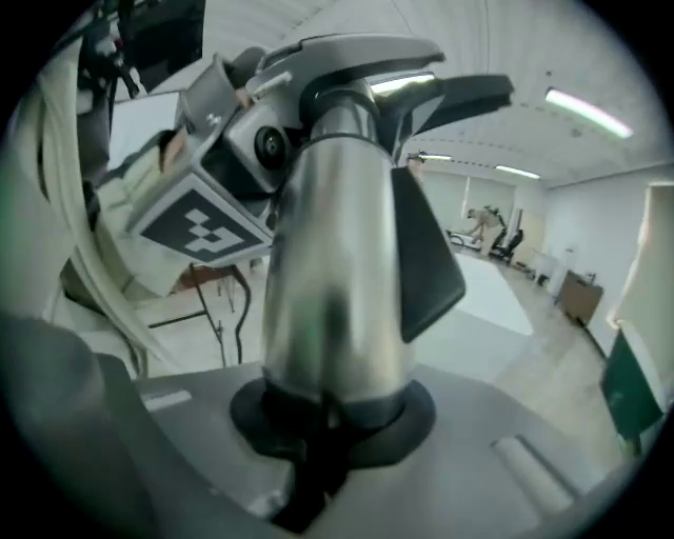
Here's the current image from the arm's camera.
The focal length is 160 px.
> How far does point 476,314 lie from the point of view of this shot, in cm?
The estimated depth of point 476,314 from the camera is 67 centimetres.
> Compare the depth of point 221,317 and point 456,180; which is closer to the camera?
Of point 221,317 and point 456,180, the shallower in depth is point 221,317.
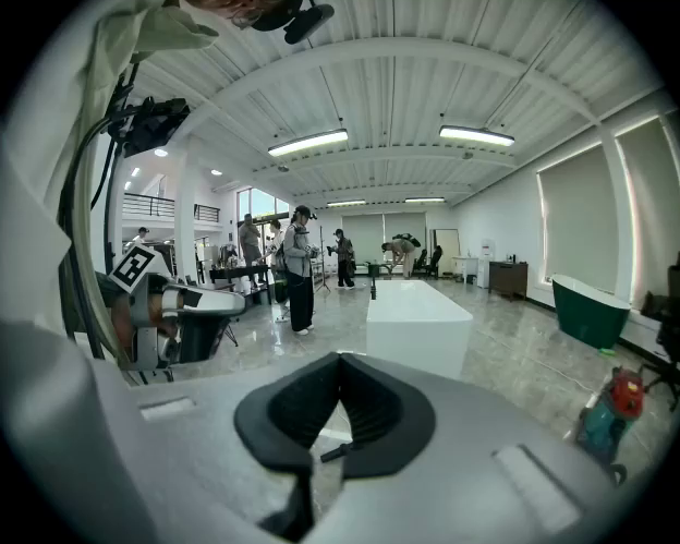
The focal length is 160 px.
> How far does the white block at pixel 417,322 lie from the point of view of this shot, in cm?
The estimated depth of the white block at pixel 417,322 from the camera is 92 centimetres.
> Compare the depth of point 313,120 and point 452,321; which is closer to the camera?
Of point 313,120 and point 452,321, the shallower in depth is point 452,321.
